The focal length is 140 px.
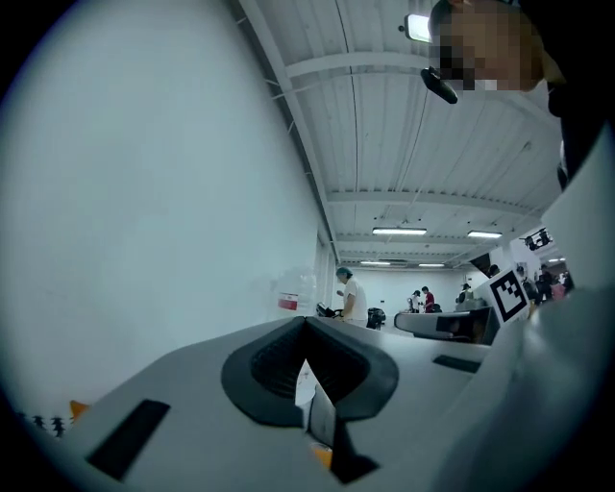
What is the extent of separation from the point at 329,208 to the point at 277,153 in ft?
5.607

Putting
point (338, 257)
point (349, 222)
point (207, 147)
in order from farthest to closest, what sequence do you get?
point (338, 257), point (349, 222), point (207, 147)

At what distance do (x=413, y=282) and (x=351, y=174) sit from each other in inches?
187.87

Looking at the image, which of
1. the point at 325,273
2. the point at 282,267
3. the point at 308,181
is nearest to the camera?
the point at 282,267

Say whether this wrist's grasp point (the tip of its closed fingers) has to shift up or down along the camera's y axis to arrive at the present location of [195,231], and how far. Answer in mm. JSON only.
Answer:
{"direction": "up", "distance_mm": 115}

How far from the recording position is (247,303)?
82.2cm

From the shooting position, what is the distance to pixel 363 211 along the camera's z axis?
2952 mm

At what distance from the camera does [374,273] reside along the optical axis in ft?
16.469

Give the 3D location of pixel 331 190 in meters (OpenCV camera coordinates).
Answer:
(0.450, -0.998, 2.501)

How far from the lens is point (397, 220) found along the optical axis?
305.1 centimetres

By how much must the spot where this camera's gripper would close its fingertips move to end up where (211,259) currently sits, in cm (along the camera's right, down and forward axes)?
(-43.7, 1.1, 48.4)

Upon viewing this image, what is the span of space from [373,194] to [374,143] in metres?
0.935

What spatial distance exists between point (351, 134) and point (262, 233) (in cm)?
156.2

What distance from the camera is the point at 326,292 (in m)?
3.944

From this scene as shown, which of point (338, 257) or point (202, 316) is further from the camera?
point (338, 257)

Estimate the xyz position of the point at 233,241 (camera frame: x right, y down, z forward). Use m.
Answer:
(-0.387, -0.023, 0.733)

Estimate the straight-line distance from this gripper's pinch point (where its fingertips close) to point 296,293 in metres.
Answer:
0.847

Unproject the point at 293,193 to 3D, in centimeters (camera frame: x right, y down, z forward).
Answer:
(-13.8, -58.2, 155.2)

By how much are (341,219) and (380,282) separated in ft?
10.047

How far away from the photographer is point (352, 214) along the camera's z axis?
313.1 centimetres

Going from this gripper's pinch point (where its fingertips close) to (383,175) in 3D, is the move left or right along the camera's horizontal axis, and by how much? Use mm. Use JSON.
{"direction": "right", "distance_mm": 1181}

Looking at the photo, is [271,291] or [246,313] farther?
[271,291]

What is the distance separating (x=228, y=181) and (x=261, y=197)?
1.044 ft

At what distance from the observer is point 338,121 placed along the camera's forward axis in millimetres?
1308

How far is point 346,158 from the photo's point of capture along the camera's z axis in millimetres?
1790

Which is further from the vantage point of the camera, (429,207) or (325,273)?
(325,273)

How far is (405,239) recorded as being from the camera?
3.595 m
